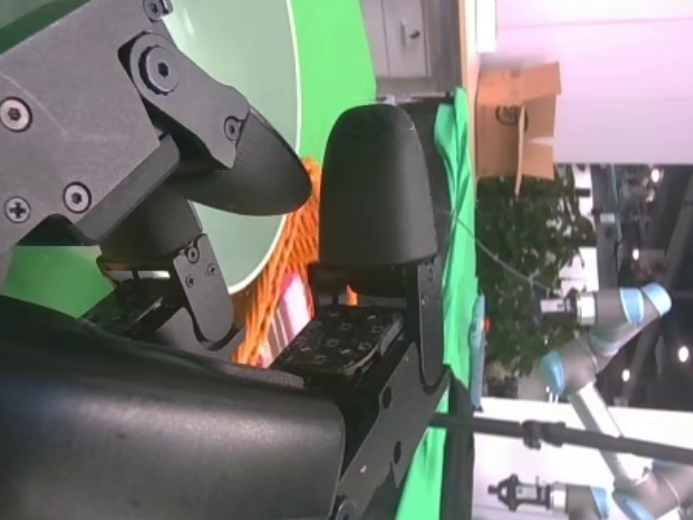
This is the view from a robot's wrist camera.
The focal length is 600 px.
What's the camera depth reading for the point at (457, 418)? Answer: 0.93 m
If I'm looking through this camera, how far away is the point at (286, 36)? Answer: 0.32 m
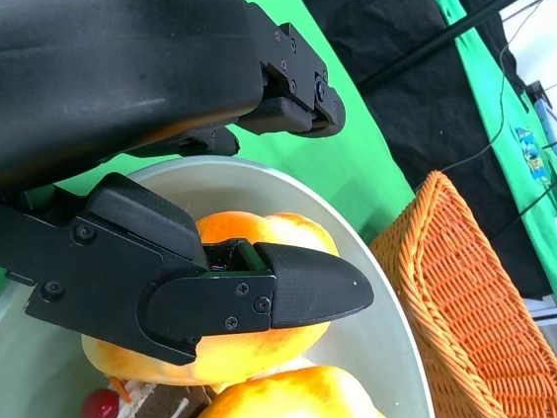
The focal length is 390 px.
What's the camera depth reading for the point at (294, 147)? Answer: 0.37 m
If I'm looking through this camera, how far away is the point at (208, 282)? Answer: 0.08 m
